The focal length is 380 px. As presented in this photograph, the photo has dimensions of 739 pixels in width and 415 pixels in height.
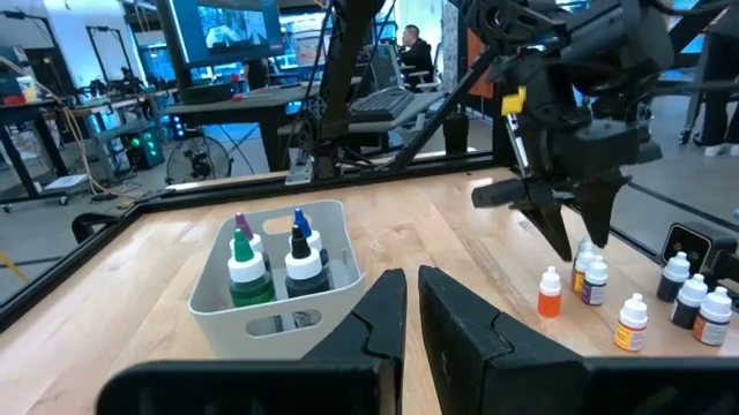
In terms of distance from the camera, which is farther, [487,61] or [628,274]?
[487,61]

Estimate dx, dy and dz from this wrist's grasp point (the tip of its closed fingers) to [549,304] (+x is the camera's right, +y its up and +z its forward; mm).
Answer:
(151, -66, 231)

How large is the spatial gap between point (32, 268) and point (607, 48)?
10.959 feet

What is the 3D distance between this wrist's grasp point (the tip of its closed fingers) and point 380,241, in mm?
411

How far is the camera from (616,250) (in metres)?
0.434

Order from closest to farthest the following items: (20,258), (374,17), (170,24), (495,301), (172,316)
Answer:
(495,301), (172,316), (374,17), (170,24), (20,258)

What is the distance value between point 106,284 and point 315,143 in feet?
1.307

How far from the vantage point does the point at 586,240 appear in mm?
386

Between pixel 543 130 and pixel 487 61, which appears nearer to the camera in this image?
pixel 543 130

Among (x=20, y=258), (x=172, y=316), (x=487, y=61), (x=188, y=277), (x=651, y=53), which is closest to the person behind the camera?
(x=651, y=53)

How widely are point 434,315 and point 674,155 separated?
4.168 meters

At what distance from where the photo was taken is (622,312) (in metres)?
0.297

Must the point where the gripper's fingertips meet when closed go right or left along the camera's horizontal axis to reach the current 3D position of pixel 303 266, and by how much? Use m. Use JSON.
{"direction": "left", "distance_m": 0.064}

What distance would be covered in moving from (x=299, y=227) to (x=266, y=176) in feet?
1.852

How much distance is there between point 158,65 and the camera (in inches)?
182.55

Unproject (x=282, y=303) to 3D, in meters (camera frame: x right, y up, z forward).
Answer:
(-0.066, -0.068, 0.275)

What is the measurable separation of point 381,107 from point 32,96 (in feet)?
13.234

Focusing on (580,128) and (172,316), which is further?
(172,316)

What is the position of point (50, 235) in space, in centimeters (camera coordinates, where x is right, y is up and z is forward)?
(-254.6, -19.0, 292.4)

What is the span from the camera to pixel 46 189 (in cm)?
364.5

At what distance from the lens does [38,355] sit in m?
0.371

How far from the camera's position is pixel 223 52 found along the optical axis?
4.221ft

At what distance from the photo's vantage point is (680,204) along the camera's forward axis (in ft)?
7.849

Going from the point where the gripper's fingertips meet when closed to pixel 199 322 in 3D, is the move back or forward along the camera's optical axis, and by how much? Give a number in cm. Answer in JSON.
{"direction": "forward", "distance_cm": 16.4}

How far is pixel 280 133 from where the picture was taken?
1091 millimetres

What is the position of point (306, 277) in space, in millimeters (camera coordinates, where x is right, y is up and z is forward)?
(-51, -51, 291)

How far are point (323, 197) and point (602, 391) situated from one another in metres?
0.684
